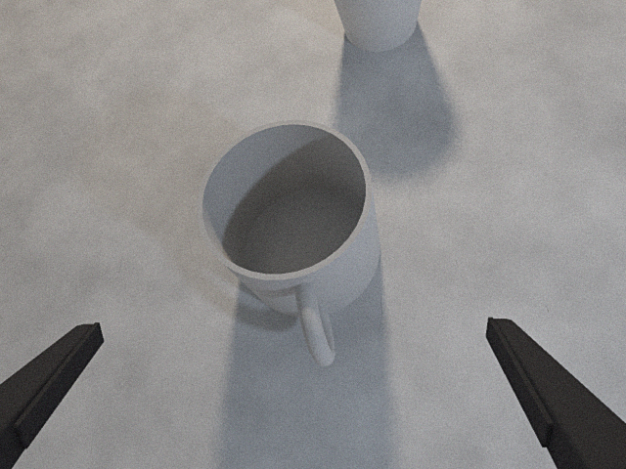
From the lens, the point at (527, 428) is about 24.7 cm away.
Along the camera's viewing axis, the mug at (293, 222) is 31.5 cm out.
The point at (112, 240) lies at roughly 34.0 cm from the camera.
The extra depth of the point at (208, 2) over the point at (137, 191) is 6.8 cm.
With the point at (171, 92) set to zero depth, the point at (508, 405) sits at -13.4 cm.
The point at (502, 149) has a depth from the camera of 31.3 cm.
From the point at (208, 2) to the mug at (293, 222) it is 24.2 cm.
